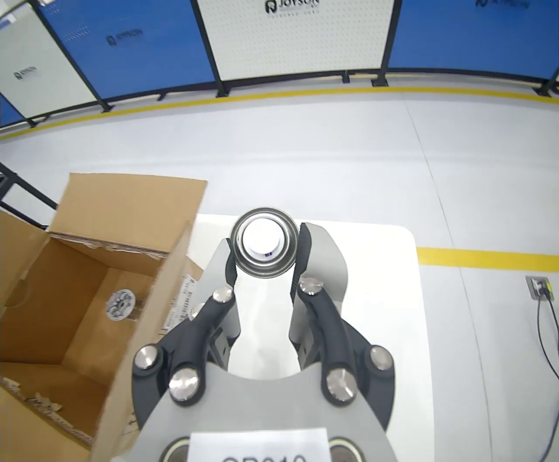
Please report the distance between the lens and the spot at pixel (x=475, y=387). Use m. 0.71 m
please estimate depth for the metal can at (x=262, y=238)
Use m. 0.11 m
What's the spatial distance between the metal can at (x=262, y=238) and the spot at pixel (x=408, y=31)? Use m. 2.37 m
Distance of the spot at pixel (x=130, y=154) from the lens? Use m. 1.81 m
Which one's further back, the spot at pixel (x=198, y=202) or the spot at pixel (x=235, y=154)? The spot at pixel (x=235, y=154)
Tell me the depth offset from the spot at pixel (x=411, y=161) to the spot at pixel (x=284, y=59). Use m. 0.51 m
